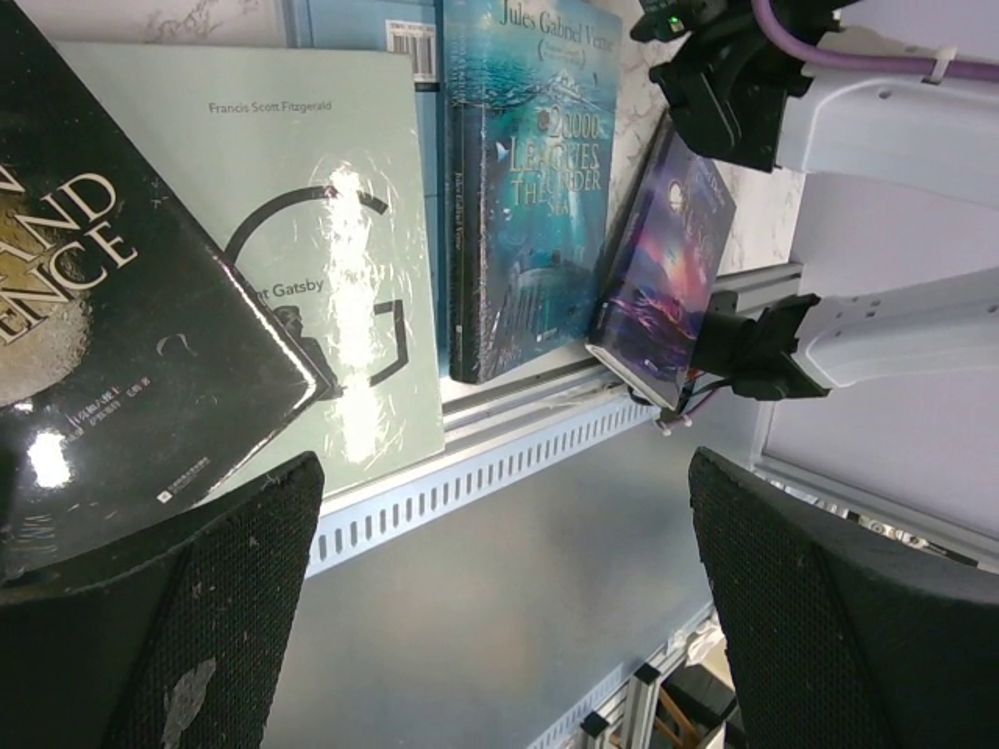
Question: Along the approach axis, how far is the black book at pixel (x=94, y=359) ahead of the jaws? Tell me briefly.
Answer: Roughly 6.9 cm.

Question: How far is the pale green book at pixel (x=336, y=281) displaced sideways from the gripper fingers? Tell me briefly.
Answer: 8.2 cm left or so.

Question: Determine if the black book at pixel (x=94, y=359) is positioned left of the end effector.
Answer: yes

